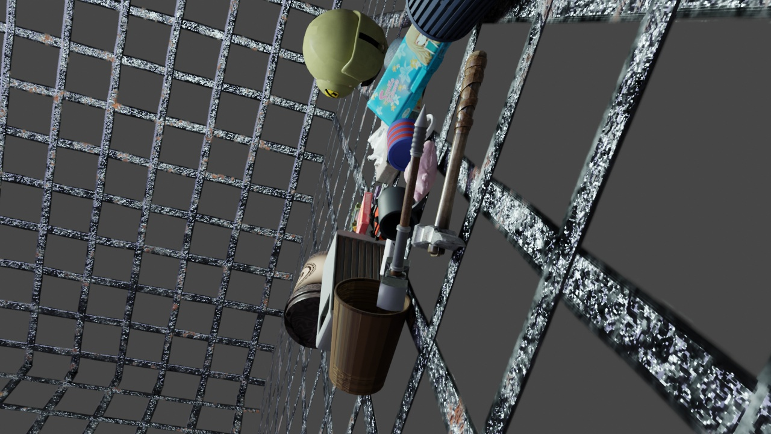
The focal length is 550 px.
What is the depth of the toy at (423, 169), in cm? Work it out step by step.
Edges: (435, 143), (413, 197)
True size: about 10.1 cm
Size in pixels = sqrt((435 - 413)^2 + (197 - 143)^2) = 58 px
Depth = focal length * true size / size in pixels = 550 * 10.1 / 58 = 95.8 cm
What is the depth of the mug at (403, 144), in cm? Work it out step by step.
Edges: (431, 114), (392, 167)
True size: about 12.7 cm
Size in pixels = sqrt((431 - 392)^2 + (167 - 114)^2) = 66 px
Depth = focal length * true size / size in pixels = 550 * 12.7 / 66 = 105.8 cm
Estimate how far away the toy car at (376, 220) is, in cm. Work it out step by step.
Edges: (377, 200), (382, 240)
True size: about 8.5 cm
Size in pixels = sqrt((382 - 377)^2 + (240 - 200)^2) = 40 px
Depth = focal length * true size / size in pixels = 550 * 8.5 / 40 = 116.9 cm
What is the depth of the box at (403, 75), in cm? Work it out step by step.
Edges: (426, 36), (385, 124)
True size: about 19.5 cm
Size in pixels = sqrt((426 - 385)^2 + (124 - 36)^2) = 97 px
Depth = focal length * true size / size in pixels = 550 * 19.5 / 97 = 110.6 cm
